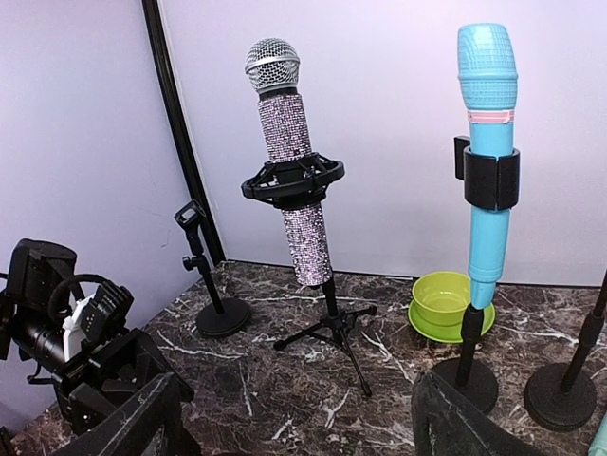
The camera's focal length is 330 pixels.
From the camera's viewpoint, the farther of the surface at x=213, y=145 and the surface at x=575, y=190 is the surface at x=213, y=145.
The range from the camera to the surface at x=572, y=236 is 17.7 inches.
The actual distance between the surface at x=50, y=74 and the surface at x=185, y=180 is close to 17.6 inches.
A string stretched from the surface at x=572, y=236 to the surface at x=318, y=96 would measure 22.0 inches.
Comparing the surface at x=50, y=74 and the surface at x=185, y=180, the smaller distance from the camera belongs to the surface at x=50, y=74.
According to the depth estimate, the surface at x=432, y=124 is 20.2 inches from the camera.
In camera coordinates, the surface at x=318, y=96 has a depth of 23.3 inches.
